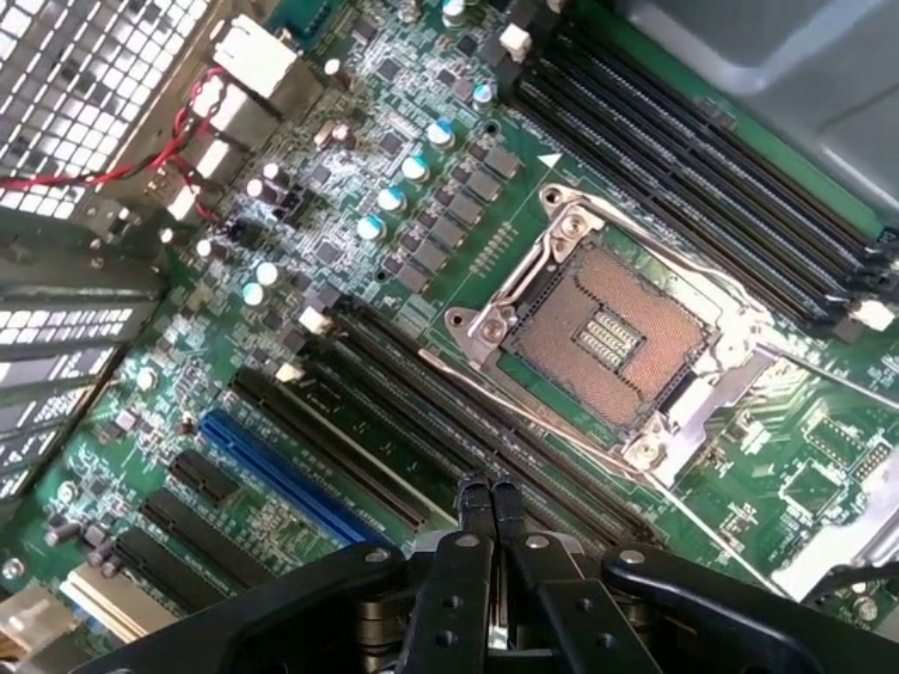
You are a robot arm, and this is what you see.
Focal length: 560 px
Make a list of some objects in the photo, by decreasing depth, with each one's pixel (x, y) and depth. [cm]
silver cylindrical capacitor: [68, 531], 21.7 cm
black memory slot: [141, 553], 21.1 cm
black memory slot: [162, 507], 20.9 cm
black expansion slot: [190, 468], 20.7 cm
blue expansion slot: [250, 452], 20.4 cm
black memory slot: [259, 391], 20.3 cm
black memory slot: [464, 424], 20.2 cm
black memory slot: [512, 427], 20.1 cm
green computer motherboard: [792, 458], 19.7 cm
silver cylindrical capacitor: [256, 188], 19.5 cm
silver cylindrical capacitor: [273, 173], 19.4 cm
black expansion slot: [700, 180], 19.4 cm
silver cylindrical capacitor: [343, 135], 19.1 cm
black memory slot: [670, 209], 19.1 cm
black memory slot: [656, 114], 19.1 cm
silver cylindrical capacitor: [335, 69], 19.0 cm
black memory slot: [674, 172], 18.9 cm
black memory slot: [764, 173], 18.7 cm
perforated metal panel: [77, 76], 14.4 cm

